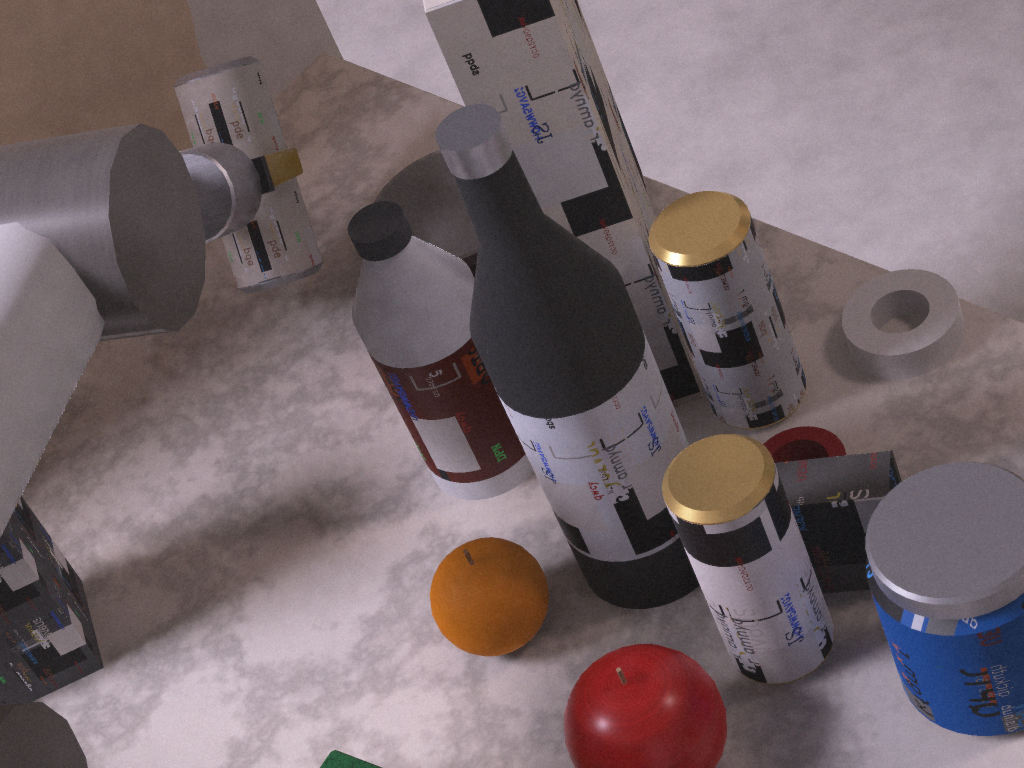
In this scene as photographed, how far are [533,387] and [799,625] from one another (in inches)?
6.76

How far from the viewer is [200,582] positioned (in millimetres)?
1347

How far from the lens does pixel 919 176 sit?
89.68 inches

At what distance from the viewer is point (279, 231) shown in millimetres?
1422

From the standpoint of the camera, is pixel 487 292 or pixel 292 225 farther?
pixel 292 225

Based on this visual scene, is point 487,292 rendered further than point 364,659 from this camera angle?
No

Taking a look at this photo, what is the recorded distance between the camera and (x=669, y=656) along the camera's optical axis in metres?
1.128

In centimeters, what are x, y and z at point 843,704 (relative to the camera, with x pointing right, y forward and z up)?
(15.9, 115.7, -15.3)

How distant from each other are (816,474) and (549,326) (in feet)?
0.532

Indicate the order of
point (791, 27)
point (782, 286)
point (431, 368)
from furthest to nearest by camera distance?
1. point (791, 27)
2. point (782, 286)
3. point (431, 368)

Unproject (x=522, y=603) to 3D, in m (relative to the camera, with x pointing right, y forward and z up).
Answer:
(0.005, 1.210, -0.110)

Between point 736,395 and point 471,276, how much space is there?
0.153 meters

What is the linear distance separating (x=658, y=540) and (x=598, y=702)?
113 mm

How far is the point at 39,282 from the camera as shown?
1105mm

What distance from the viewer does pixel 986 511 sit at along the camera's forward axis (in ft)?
3.525

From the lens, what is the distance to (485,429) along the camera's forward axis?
128.6 centimetres

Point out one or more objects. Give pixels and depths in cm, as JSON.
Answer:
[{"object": "jar", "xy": [954, 593], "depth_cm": 105.0}, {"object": "can", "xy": [255, 130], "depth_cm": 141.6}]

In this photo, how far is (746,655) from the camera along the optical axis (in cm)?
116.1
